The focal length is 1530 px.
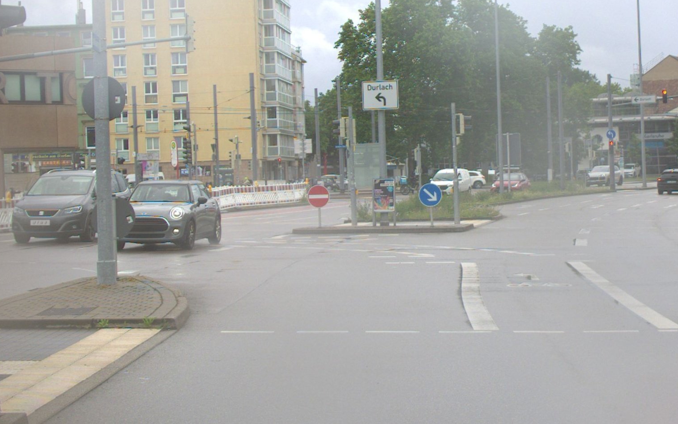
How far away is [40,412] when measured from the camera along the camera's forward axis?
1002 cm

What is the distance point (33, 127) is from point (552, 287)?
45.8m

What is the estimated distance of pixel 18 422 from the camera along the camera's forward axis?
29.2ft

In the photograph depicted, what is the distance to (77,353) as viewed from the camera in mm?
13271

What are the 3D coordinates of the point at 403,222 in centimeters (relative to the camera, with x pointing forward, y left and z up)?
(3993, -169, -27)

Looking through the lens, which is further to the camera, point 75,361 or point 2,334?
point 2,334

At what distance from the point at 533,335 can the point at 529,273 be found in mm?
8748

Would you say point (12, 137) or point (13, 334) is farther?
point (12, 137)

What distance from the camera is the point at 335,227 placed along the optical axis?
1566 inches

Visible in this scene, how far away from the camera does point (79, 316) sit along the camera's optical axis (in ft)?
51.5

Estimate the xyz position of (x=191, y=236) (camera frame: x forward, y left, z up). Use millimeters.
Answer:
(31955, 3063, -513)

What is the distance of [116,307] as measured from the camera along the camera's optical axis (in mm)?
16611

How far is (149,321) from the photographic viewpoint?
597 inches

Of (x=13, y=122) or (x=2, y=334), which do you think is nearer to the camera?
(x=2, y=334)

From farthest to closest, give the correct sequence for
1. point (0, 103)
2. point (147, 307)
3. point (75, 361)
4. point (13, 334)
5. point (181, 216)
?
1. point (0, 103)
2. point (181, 216)
3. point (147, 307)
4. point (13, 334)
5. point (75, 361)

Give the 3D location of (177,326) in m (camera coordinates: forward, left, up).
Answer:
(15.11, 1.59, -1.12)

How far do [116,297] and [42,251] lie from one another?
12.8 meters

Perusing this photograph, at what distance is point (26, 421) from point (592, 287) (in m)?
12.8

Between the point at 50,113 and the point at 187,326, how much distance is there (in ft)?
166

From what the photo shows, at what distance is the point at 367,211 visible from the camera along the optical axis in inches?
1775

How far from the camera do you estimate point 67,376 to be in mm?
11775

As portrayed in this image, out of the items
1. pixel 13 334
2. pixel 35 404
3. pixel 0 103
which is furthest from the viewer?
pixel 0 103

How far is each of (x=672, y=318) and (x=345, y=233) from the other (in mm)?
24019
